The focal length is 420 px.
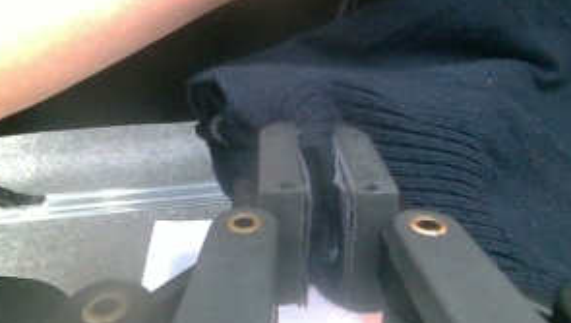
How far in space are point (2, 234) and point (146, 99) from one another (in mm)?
537

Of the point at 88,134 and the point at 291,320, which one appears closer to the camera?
the point at 291,320

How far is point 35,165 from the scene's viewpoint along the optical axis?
4.403 feet

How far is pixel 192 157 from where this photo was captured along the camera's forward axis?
137.3 cm

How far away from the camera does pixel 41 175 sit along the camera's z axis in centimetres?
130.9

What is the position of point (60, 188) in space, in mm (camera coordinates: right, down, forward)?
(-688, 82, 1269)

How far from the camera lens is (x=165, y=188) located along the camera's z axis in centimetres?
127.5

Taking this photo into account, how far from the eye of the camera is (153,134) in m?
1.460

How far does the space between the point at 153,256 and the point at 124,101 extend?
1.056 m

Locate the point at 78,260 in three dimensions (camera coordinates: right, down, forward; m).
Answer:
(-0.539, 0.255, 1.090)

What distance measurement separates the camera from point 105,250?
111.5 cm

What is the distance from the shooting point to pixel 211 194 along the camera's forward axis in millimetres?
1260

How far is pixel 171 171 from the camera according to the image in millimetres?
1330

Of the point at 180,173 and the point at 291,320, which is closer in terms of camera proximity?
the point at 291,320

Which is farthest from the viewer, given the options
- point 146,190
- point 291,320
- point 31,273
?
point 146,190

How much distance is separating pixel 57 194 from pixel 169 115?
41.1 centimetres

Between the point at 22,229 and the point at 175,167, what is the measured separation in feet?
1.494
